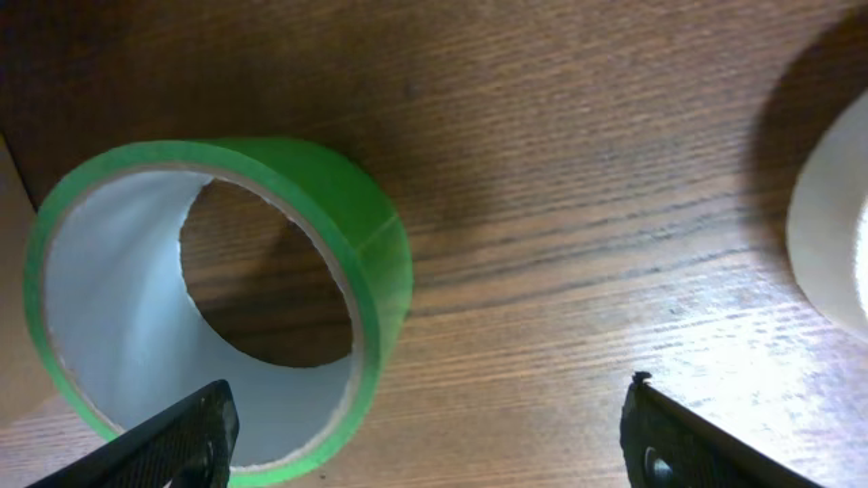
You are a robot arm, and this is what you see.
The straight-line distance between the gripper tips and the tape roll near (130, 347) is 3.6 inches.
